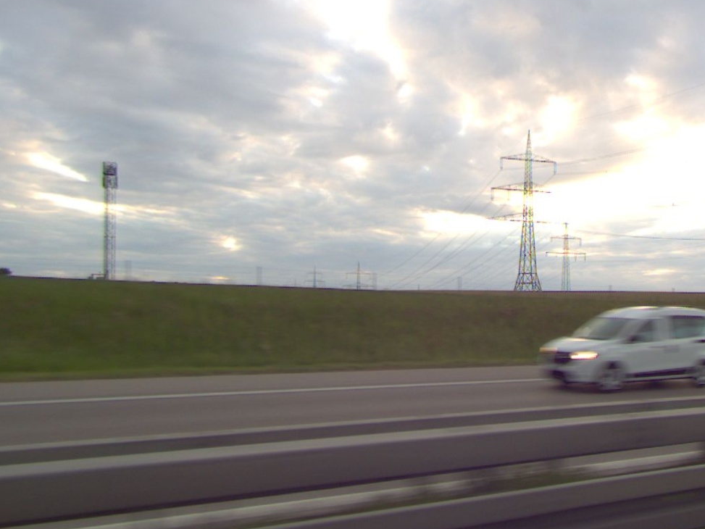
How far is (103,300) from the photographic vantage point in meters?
24.9

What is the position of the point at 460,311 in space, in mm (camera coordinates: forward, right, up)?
(29009, 4470, -1835)

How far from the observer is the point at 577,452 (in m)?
3.25

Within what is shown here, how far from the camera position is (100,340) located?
21.3 metres

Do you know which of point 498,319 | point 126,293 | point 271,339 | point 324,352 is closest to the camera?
point 324,352

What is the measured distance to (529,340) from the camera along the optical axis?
25.0 metres

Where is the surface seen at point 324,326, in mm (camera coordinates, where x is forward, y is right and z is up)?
(24713, -846, -2043)

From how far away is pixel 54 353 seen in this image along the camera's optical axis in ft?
65.9

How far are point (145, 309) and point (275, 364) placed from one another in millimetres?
7552

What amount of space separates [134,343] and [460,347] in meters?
9.88

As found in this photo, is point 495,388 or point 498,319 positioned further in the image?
point 498,319

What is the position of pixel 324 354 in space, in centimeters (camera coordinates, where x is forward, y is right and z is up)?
(2105, -75, -252)

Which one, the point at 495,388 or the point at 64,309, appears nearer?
the point at 495,388

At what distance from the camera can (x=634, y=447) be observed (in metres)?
3.45

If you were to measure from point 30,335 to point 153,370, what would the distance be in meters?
5.59

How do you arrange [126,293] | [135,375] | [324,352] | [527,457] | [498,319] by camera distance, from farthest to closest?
[498,319], [126,293], [324,352], [135,375], [527,457]

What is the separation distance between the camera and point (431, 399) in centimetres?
1310

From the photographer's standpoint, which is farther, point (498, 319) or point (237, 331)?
point (498, 319)

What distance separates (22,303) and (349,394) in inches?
541

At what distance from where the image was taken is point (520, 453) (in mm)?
3207

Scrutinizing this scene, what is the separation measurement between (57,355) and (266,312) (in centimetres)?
771

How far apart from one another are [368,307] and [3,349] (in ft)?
40.8

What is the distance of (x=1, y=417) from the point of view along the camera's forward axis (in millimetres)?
11604
